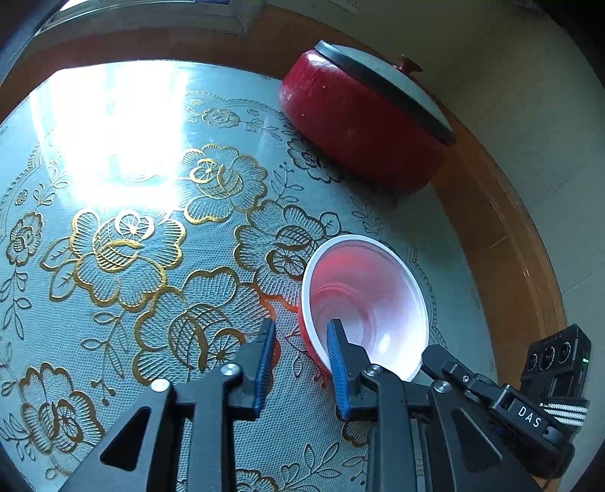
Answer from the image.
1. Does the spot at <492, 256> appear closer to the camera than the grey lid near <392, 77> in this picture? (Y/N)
N.
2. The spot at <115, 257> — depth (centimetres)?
About 13.9cm.
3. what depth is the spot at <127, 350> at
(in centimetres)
About 11.8cm.
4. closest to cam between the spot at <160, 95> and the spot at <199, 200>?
The spot at <199, 200>.
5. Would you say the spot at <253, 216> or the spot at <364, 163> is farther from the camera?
The spot at <364, 163>.
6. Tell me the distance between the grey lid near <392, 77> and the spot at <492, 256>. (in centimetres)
About 101.6cm.
